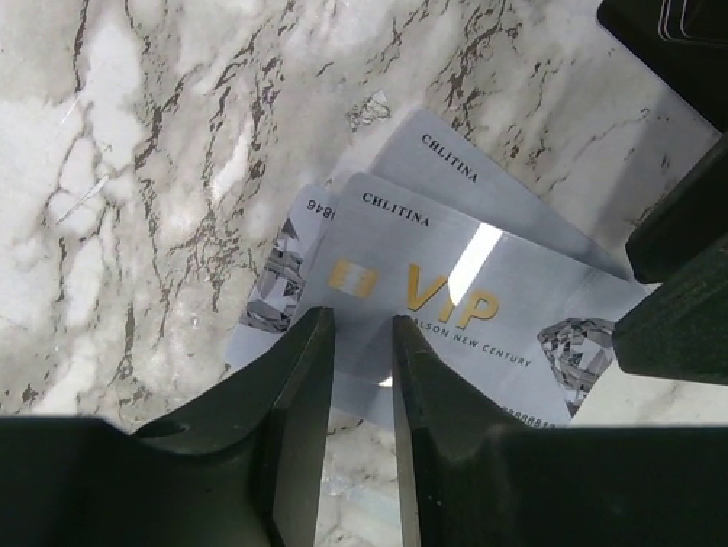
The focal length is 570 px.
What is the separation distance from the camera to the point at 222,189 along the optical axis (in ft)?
0.473

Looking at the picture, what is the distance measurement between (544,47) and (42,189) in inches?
5.13

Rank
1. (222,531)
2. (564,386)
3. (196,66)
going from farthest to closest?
(564,386) > (196,66) > (222,531)

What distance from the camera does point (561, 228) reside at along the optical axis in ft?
0.503

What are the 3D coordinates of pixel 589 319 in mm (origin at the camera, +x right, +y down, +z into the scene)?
(64, 13, 159)

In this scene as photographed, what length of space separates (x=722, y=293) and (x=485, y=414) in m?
0.051

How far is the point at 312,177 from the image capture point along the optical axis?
0.476 ft

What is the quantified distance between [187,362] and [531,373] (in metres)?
0.096

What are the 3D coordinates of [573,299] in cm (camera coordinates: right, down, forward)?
(5.9, 0.7, 15.7)

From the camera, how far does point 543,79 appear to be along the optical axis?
143 millimetres

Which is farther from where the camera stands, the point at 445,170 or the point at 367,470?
the point at 367,470

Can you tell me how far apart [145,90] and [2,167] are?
0.040 metres

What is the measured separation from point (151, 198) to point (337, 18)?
0.064 meters

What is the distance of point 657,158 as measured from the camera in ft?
0.493

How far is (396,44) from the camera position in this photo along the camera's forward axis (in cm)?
13.8

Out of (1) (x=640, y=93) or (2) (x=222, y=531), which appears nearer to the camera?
(2) (x=222, y=531)

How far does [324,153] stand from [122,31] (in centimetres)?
5.5

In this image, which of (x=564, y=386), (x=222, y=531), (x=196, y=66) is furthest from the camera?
(x=564, y=386)

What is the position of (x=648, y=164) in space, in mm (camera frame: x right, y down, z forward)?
(78, -30, 151)

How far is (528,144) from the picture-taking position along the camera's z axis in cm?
14.7

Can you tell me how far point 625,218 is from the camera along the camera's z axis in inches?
6.06

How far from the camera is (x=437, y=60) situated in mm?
140

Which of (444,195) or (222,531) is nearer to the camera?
(222,531)
